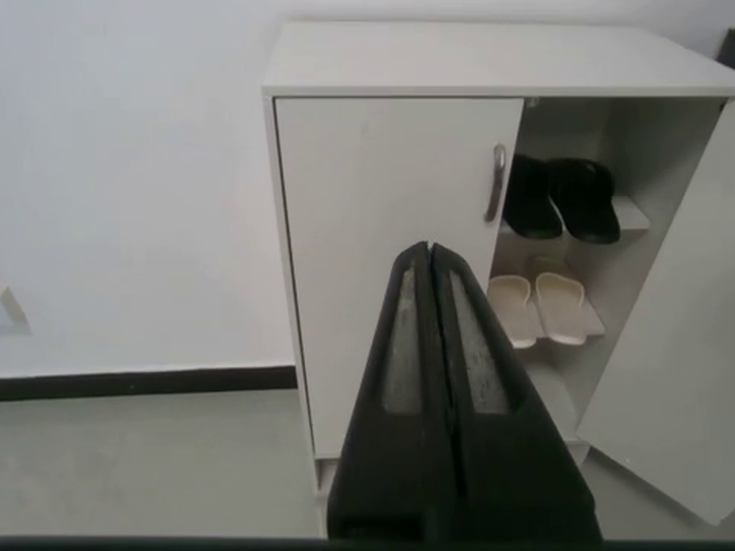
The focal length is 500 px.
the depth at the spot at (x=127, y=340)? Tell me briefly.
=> The camera is separated from the spot at (x=127, y=340) by 42.9 inches.
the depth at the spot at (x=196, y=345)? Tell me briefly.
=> The camera is separated from the spot at (x=196, y=345) by 43.6 inches.
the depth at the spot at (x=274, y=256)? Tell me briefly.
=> The camera is separated from the spot at (x=274, y=256) by 38.1 inches.
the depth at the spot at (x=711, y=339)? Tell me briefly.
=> The camera is separated from the spot at (x=711, y=339) by 26.5 inches.
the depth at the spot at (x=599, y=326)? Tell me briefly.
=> The camera is separated from the spot at (x=599, y=326) by 33.6 inches.
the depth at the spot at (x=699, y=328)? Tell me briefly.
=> The camera is separated from the spot at (x=699, y=328) by 26.7 inches.
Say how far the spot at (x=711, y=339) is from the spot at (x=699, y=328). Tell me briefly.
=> The 3D distance between the spot at (x=711, y=339) and the spot at (x=699, y=328) comes to 0.8 inches.
